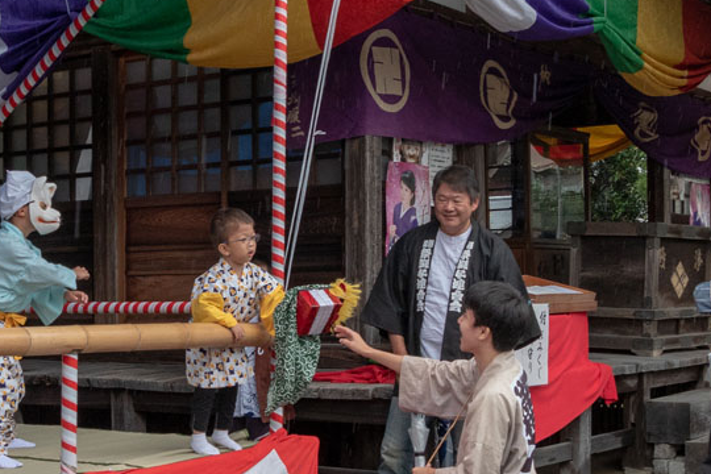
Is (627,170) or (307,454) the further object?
(627,170)

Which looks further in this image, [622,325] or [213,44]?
[622,325]

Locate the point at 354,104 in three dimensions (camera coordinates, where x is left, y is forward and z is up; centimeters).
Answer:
(1, 760, 86)

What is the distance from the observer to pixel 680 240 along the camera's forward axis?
10.8m

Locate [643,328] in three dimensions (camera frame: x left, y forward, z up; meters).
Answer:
(-2.36, 9.80, -0.75)

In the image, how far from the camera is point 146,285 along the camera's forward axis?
338 inches

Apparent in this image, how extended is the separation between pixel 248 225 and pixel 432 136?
9.65 feet

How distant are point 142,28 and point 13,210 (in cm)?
198

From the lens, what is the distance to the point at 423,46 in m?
8.18

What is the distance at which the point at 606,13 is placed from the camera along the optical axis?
7.83m

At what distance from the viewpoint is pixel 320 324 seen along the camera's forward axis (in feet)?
16.5

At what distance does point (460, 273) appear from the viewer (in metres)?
5.56

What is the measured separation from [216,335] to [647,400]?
16.5 ft

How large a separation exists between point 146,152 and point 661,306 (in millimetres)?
4537

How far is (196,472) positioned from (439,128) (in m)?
4.11

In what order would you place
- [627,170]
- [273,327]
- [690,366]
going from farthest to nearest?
[627,170] > [690,366] > [273,327]

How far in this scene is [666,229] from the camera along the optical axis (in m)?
10.3

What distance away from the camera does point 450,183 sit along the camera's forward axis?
542 cm

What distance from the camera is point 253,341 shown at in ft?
16.8

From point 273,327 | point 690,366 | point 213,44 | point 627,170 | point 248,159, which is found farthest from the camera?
point 627,170

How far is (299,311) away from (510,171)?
6.31 m

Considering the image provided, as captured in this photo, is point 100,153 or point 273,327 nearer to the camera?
point 273,327

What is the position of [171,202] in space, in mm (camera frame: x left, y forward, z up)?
(1351, 8481, 256)
